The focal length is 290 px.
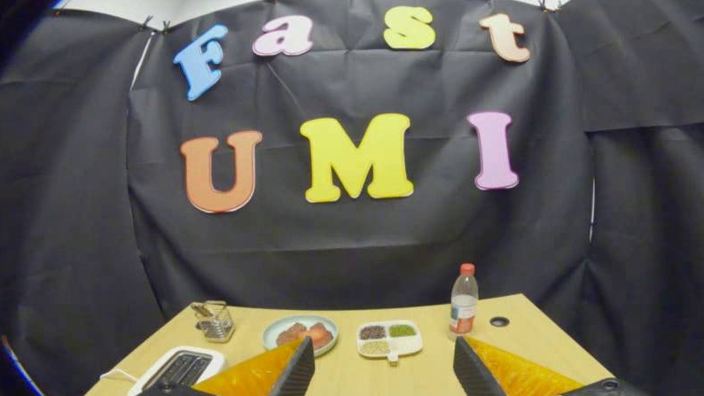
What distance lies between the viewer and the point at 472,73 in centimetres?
85.9

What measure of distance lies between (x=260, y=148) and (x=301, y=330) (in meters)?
0.669

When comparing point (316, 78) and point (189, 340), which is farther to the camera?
point (316, 78)

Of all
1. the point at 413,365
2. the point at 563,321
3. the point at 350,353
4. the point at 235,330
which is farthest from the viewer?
the point at 563,321

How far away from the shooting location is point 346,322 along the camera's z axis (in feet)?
2.403

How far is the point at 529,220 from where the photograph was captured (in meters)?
0.887

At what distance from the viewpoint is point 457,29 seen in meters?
0.851

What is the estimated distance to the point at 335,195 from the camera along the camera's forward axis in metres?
0.934

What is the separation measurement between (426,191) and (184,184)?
0.872m

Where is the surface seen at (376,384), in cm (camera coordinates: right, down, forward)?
(3.4, 42.9, 45.7)

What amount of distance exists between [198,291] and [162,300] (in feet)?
0.767

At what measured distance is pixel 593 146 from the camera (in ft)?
2.545

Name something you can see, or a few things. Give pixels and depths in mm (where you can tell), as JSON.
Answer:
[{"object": "plastic bottle", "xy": [464, 302], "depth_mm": 557}, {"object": "white toaster", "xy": [181, 369], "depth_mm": 313}, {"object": "wooden table", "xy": [420, 389], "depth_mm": 424}, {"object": "glass jar", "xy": [215, 321]}, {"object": "white compartment dish", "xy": [390, 338], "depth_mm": 608}]

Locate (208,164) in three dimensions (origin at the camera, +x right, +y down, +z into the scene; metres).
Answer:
(-0.523, -0.146, 0.937)

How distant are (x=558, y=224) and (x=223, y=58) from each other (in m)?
1.480

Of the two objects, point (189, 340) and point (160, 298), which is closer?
point (189, 340)

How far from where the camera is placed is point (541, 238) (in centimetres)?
87.8

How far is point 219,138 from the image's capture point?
93.3cm
